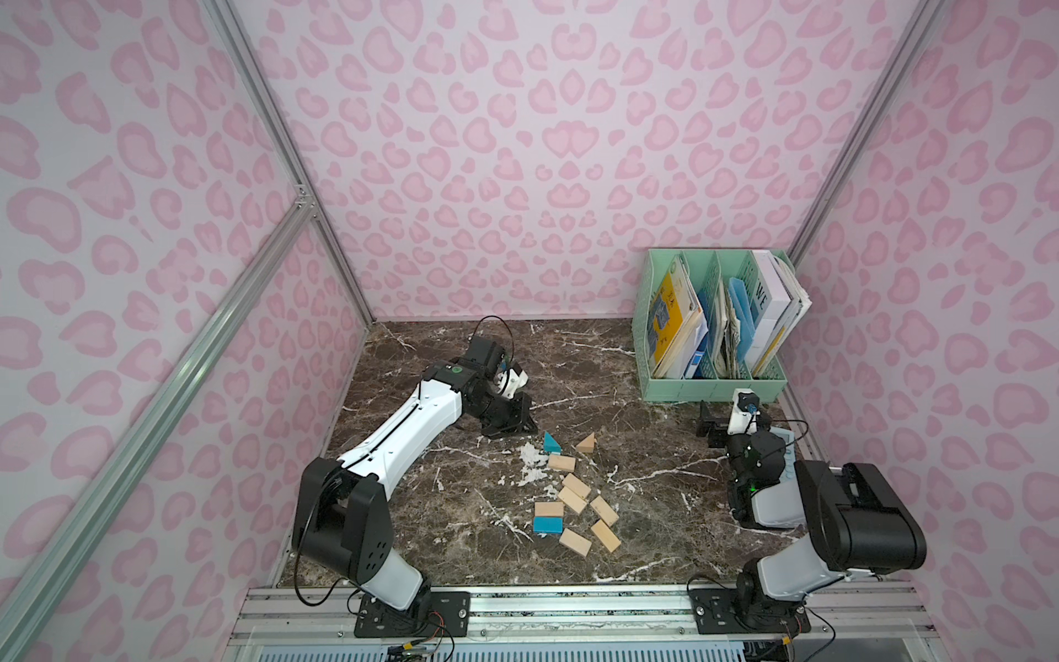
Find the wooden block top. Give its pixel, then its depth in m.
(556, 462), 0.934 m
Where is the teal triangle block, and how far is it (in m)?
(551, 445), 0.949 m
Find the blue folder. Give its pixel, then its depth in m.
(741, 304), 0.911 m
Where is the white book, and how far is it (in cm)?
(790, 303), 89.8 cm
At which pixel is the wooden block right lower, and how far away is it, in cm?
(600, 528), 83.9 cm
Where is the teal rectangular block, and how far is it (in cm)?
(541, 524), 84.5 cm
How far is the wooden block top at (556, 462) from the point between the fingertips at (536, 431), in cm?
15.2
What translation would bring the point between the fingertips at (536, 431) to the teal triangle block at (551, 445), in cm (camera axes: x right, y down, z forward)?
3.2, 5.7, 12.8
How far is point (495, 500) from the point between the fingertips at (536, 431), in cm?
19.7
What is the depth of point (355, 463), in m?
0.462
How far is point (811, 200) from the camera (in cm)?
99.3
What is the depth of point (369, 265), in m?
1.126
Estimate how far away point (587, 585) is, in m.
0.790
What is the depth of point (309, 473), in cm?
45.1
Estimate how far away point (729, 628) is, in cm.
73.1
